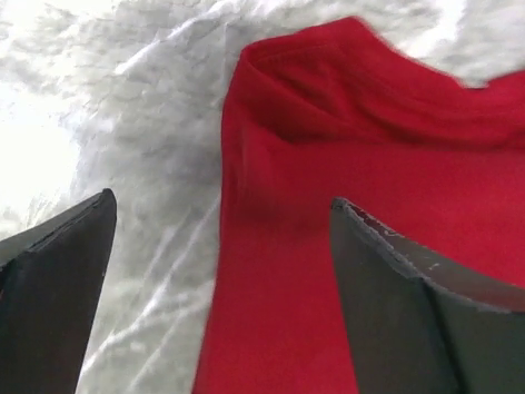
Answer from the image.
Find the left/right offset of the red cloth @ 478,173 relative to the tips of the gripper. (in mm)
148 mm to the right

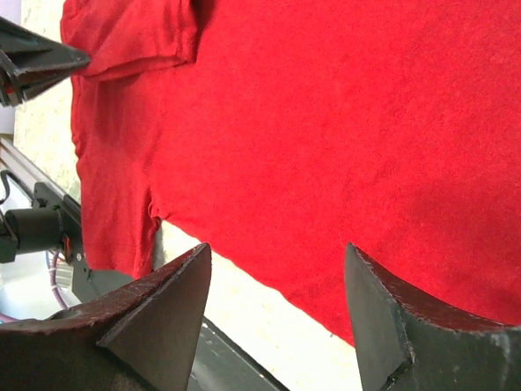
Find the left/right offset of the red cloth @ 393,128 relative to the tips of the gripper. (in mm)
73 mm to the right

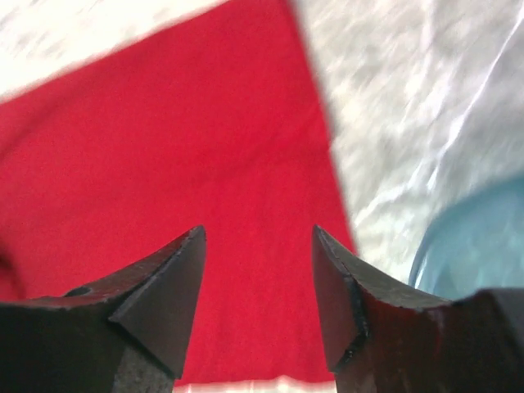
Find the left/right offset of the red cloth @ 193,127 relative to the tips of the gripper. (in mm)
61 mm to the left

